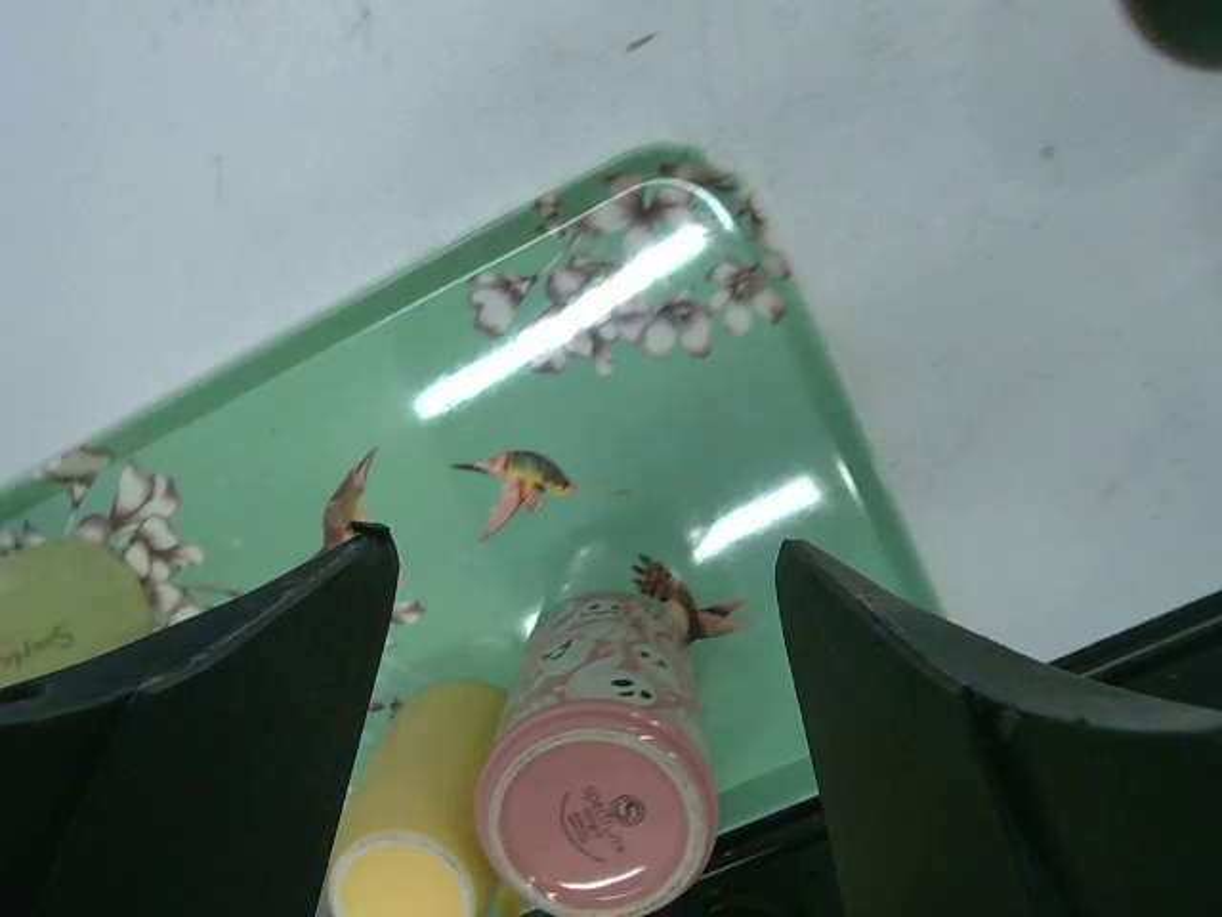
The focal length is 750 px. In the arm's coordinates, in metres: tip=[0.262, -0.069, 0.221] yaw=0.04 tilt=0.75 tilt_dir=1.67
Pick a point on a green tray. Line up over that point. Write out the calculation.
Green tray: at (617, 333)
Where the gripper would land: (627, 444)
Offset right in the picture ≈ -0.004 m
Offset up in the picture ≈ 0.051 m
Picture right, in the arm's axes = (cos(yaw), sin(yaw)) = (cos(0.04), sin(0.04)) = (0.999, 0.040)
Picture up, in the arm's axes = (-sin(yaw), cos(yaw)) = (-0.040, 0.999)
Move = offset right * picture right + offset up * picture up = -0.004 * (0.999, 0.040) + 0.051 * (-0.040, 0.999) = (-0.006, 0.051) m
Goal = tip + move = (0.262, -0.069) + (-0.006, 0.051) = (0.256, -0.018) m
Length of the move = sqrt((-0.006)^2 + 0.051^2) = 0.051 m
Lined up before the move (within 0.02 m)? 0.051 >= 0.02, so no
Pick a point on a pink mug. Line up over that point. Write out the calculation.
Pink mug: at (596, 801)
Where the gripper would land: (627, 444)
Offset right in the picture ≈ -0.004 m
Offset up in the picture ≈ -0.112 m
Picture right, in the arm's axes = (cos(yaw), sin(yaw)) = (cos(0.04), sin(0.04)) = (0.999, 0.040)
Picture up, in the arm's axes = (-sin(yaw), cos(yaw)) = (-0.040, 0.999)
Move = offset right * picture right + offset up * picture up = -0.004 * (0.999, 0.040) + (-0.112) * (-0.040, 0.999) = (0.000, -0.112) m
Goal = tip + move = (0.262, -0.069) + (0.000, -0.112) = (0.262, -0.181) m
Length of the move = sqrt(0.000^2 + (-0.112)^2) = 0.112 m
Lined up before the move (within 0.02 m)? 0.112 >= 0.02, so no
